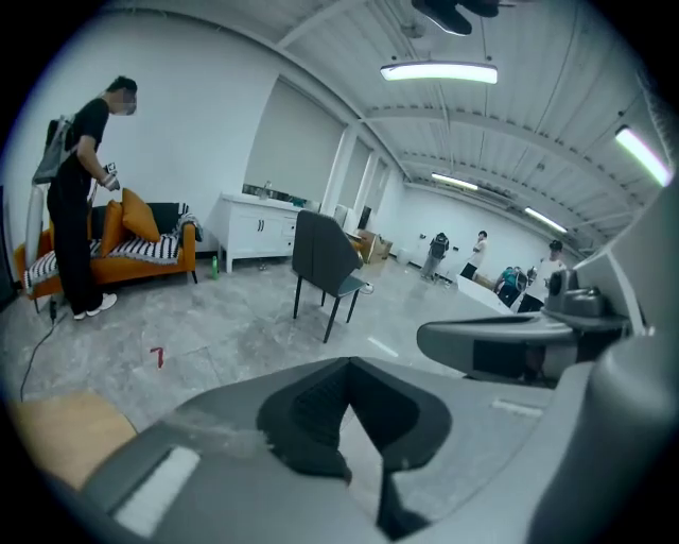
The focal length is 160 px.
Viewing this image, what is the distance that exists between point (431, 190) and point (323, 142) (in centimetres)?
348.5

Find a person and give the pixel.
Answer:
(80, 202)

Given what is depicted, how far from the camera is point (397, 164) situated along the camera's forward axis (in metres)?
3.731

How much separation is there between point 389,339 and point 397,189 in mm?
4480

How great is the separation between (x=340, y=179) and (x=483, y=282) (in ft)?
13.195

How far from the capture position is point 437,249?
3.521m

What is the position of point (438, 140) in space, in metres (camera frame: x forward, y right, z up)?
(2.240, 1.770, 2.593)

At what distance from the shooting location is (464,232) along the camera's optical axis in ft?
12.767

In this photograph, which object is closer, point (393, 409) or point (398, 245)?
point (393, 409)

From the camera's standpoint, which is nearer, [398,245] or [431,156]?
[431,156]

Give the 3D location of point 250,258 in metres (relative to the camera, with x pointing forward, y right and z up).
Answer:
(1.961, -1.268, 0.246)

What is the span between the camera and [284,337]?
1.006 meters

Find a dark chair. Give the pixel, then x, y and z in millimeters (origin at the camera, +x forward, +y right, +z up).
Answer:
(325, 261), at (824, -105, 78)

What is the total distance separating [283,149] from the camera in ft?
5.868

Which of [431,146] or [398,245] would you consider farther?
[398,245]

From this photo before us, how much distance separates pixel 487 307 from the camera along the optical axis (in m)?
1.140

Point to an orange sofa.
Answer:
[159,272]

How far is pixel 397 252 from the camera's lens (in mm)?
5123

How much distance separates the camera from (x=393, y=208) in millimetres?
4552

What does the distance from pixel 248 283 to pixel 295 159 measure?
1891 mm
